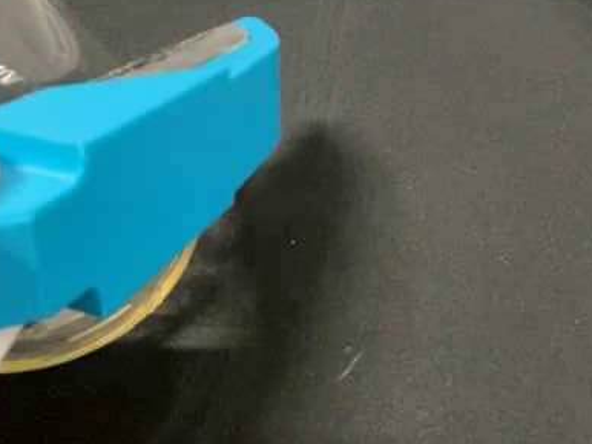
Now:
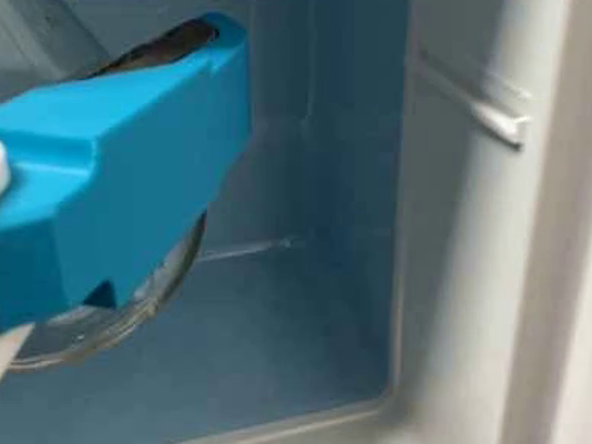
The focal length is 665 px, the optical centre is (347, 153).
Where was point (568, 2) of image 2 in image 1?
out of view
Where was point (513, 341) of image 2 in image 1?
out of view
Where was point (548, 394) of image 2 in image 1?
out of view
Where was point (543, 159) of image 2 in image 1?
out of view
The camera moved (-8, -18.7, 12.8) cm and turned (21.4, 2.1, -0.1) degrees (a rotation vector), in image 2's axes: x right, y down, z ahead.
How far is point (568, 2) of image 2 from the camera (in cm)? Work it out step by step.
Match in image 1: out of view, so can't triangulate
Depth by eye ≈ 15.1 cm
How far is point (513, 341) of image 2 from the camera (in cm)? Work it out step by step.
Match in image 1: out of view, so can't triangulate
Depth by eye ≈ 19.0 cm
